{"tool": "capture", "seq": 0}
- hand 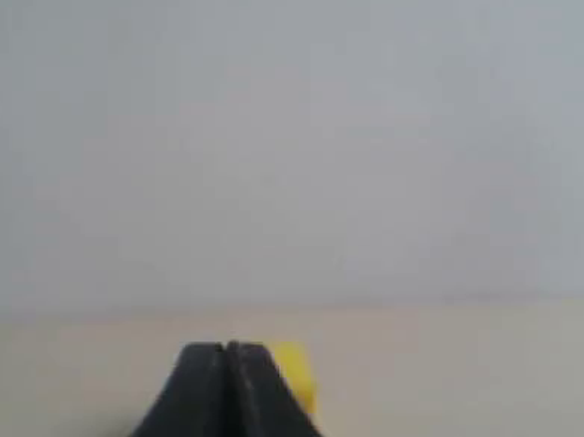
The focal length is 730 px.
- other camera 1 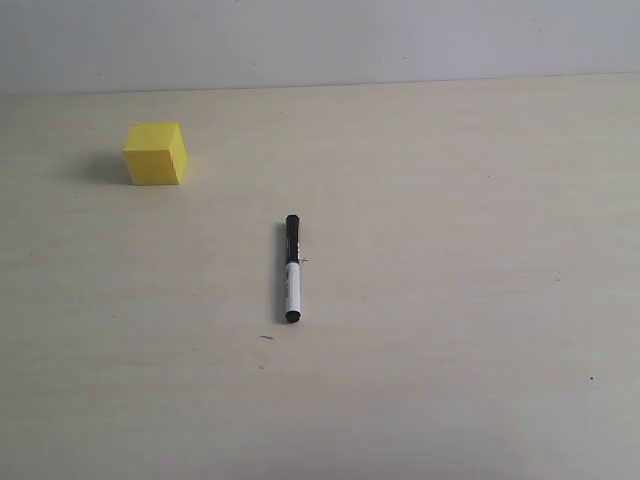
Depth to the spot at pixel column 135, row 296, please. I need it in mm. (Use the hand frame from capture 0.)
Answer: The distance from the camera to the spot at pixel column 135, row 296 is 693 mm.
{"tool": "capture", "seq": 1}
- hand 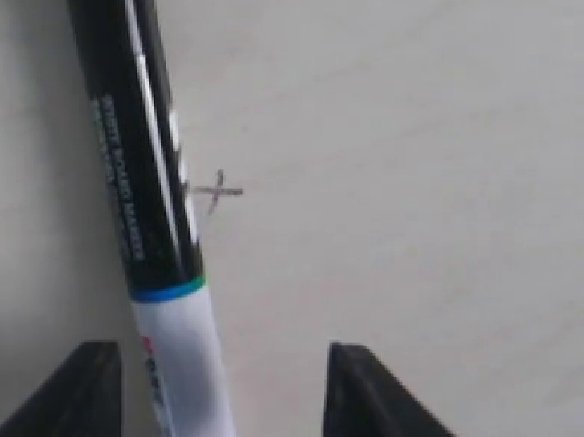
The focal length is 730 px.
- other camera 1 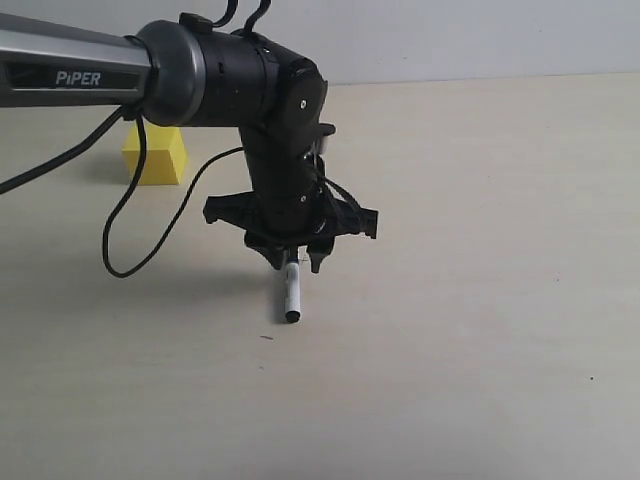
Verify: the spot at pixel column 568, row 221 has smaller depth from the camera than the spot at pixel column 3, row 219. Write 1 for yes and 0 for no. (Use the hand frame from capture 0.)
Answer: 0
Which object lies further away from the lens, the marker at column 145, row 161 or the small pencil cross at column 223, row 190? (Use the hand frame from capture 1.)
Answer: Out of the marker at column 145, row 161 and the small pencil cross at column 223, row 190, the one further from the camera is the small pencil cross.
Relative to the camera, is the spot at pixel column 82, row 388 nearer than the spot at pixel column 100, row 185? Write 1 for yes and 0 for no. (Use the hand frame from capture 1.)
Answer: 1
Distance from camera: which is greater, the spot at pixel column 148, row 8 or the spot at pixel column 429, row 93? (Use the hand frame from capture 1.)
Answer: For the spot at pixel column 148, row 8 versus the spot at pixel column 429, row 93, the deeper object is the spot at pixel column 429, row 93.
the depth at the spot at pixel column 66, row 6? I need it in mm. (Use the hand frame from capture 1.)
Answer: The camera is separated from the spot at pixel column 66, row 6 by 131 mm.
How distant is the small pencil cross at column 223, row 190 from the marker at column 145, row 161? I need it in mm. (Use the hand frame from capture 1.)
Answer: The estimated distance from the small pencil cross at column 223, row 190 to the marker at column 145, row 161 is 24 mm.
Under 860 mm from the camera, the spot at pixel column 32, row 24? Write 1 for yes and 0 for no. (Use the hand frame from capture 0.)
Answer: 1
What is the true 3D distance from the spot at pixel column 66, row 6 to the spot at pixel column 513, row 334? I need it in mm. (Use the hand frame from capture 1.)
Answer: The distance separating the spot at pixel column 66, row 6 and the spot at pixel column 513, row 334 is roughly 110 mm.
